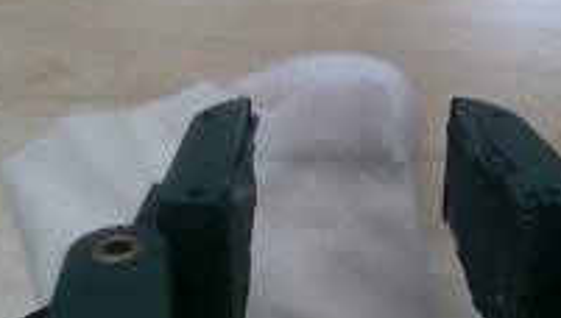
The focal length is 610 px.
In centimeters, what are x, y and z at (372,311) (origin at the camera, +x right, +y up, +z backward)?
(1.8, -2.9, -11.9)

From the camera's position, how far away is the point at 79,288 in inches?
2.61

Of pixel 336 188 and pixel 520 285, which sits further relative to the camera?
pixel 336 188

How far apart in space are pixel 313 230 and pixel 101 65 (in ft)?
0.319

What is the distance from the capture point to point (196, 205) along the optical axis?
0.244ft

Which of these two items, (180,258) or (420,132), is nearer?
(180,258)

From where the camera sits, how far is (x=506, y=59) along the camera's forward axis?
165mm

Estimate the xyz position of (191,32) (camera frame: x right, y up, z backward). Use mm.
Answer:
(-28, 40, -189)

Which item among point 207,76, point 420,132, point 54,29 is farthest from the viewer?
point 54,29

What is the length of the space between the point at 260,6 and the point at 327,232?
93 mm

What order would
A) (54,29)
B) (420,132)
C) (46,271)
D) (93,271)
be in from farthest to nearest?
(54,29) → (420,132) → (46,271) → (93,271)

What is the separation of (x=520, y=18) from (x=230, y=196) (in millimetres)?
131

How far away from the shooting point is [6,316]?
0.146m

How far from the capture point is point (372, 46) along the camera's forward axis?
175 millimetres

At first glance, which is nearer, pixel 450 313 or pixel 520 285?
pixel 520 285

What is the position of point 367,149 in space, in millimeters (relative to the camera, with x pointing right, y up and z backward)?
(19, 2, -130)

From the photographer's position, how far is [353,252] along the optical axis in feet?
0.401

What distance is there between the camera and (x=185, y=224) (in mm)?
75

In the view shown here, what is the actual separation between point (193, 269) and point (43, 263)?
6.3 centimetres

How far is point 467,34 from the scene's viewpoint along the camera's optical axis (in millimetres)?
172

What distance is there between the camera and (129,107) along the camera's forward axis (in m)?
0.176

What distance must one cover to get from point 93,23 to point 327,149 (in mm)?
108
